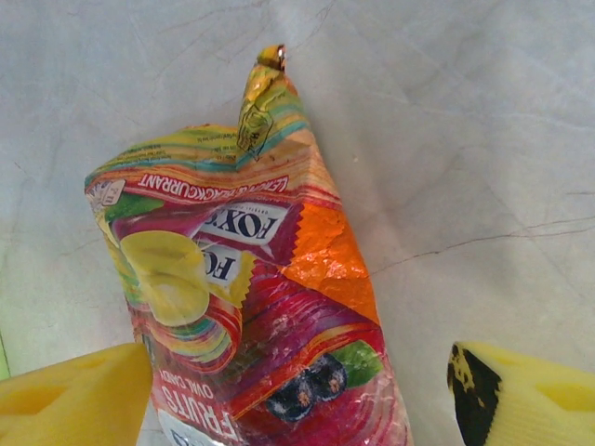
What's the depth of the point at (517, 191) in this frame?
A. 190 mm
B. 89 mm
B
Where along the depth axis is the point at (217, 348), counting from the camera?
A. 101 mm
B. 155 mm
A
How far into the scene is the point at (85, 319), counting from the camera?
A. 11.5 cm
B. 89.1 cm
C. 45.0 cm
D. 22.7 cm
D
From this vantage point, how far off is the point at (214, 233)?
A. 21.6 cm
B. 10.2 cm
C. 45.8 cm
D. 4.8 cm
B
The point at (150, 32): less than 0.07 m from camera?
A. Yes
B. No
B
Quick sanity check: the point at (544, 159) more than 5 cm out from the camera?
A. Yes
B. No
A
